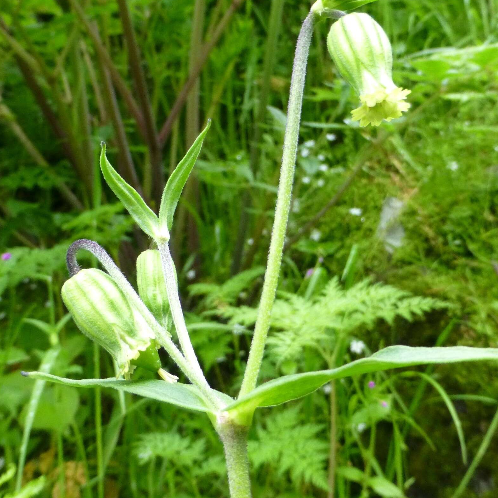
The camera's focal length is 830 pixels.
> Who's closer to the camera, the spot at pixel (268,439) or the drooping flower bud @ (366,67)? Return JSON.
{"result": "drooping flower bud @ (366,67)"}
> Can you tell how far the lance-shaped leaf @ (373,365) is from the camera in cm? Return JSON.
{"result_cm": 14.9}
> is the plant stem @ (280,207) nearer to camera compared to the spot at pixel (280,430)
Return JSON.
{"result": true}
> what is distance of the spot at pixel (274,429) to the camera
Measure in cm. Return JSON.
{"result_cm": 27.0}
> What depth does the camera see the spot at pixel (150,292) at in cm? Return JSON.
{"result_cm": 17.7}
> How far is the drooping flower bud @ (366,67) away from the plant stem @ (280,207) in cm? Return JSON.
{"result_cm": 4.0}
